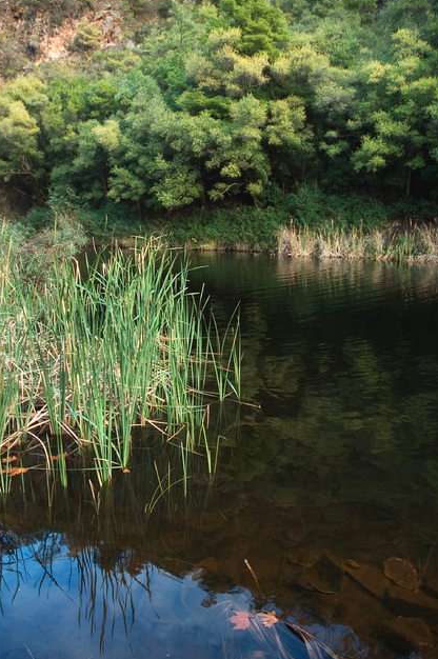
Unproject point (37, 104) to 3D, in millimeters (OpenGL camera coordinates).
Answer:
(-12196, 15098, -34859)

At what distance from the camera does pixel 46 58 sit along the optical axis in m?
49.2

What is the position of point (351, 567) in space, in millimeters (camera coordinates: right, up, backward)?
(593, -1070, -2347)

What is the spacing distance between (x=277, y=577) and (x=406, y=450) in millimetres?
1598

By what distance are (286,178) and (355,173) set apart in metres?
3.81

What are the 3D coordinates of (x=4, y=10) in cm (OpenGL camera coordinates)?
(-2180, 3252, -5275)

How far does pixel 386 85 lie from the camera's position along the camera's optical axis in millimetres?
18783

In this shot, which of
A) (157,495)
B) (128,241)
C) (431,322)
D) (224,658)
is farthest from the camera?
(128,241)

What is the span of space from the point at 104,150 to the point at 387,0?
63.9 feet

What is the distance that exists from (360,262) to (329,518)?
44.3 ft

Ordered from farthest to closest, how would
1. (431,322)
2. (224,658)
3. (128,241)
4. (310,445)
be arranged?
(128,241) → (431,322) → (310,445) → (224,658)

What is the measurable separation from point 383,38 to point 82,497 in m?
28.9

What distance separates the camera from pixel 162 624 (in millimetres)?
2083

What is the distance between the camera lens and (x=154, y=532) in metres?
2.67

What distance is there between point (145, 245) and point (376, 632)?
2819 mm

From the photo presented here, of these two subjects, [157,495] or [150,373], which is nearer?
[157,495]

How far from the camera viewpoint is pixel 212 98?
78.6 ft

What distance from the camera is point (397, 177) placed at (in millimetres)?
20851

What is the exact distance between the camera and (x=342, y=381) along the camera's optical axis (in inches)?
196

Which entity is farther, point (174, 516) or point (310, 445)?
point (310, 445)

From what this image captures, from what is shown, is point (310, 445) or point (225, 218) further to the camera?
point (225, 218)

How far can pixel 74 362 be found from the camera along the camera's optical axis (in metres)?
3.45

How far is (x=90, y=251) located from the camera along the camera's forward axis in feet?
83.1
